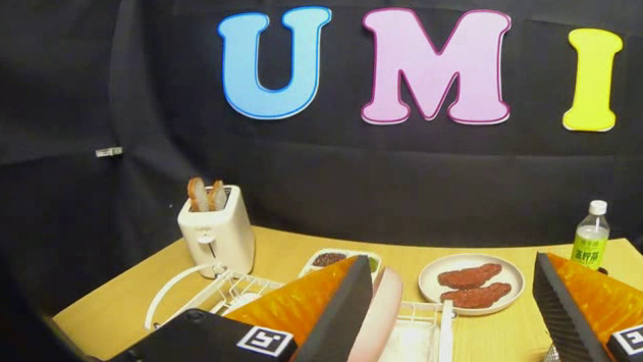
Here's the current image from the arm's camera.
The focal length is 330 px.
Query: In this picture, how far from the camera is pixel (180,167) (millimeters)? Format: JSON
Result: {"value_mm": 1011}
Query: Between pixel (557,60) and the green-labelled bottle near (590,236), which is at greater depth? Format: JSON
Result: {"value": "pixel (557,60)"}
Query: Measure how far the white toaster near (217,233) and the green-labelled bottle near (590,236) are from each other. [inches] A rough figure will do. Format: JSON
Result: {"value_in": 27}
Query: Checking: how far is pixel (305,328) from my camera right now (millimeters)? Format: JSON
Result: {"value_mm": 100}
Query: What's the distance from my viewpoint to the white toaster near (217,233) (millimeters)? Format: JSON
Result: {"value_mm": 639}
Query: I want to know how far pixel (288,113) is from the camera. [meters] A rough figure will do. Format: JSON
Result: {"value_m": 0.84}
